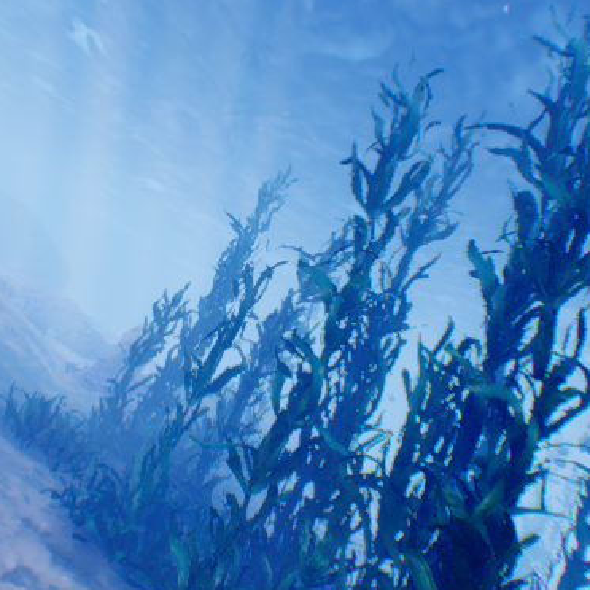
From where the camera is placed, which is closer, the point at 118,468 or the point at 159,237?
the point at 118,468

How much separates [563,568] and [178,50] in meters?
19.5

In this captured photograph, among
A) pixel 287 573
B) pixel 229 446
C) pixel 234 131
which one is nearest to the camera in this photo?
pixel 229 446

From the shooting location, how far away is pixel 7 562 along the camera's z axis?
205 inches

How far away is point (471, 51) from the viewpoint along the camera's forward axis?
1327 centimetres

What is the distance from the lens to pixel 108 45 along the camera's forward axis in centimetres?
2117

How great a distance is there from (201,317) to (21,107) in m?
35.6

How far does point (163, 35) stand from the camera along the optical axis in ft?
60.9

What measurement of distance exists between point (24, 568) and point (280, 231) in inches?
1247

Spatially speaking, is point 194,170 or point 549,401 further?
point 194,170

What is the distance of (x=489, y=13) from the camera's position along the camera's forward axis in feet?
39.3

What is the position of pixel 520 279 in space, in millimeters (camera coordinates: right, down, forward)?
(2272, -204, 5632)

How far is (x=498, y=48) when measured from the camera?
42.1 feet

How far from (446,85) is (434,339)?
31.9m

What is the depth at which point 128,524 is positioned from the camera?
22.4ft

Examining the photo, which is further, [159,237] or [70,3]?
[159,237]

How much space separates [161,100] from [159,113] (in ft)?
5.56

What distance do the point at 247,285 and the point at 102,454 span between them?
14.9 feet

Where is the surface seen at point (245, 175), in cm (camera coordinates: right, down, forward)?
(-301, -701, 2884)

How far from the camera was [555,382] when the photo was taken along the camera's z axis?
4044mm

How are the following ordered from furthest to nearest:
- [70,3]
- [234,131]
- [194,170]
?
[194,170], [234,131], [70,3]

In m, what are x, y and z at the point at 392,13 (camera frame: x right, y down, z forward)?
(2.44, -7.36, 13.07)

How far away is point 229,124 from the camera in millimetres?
23436
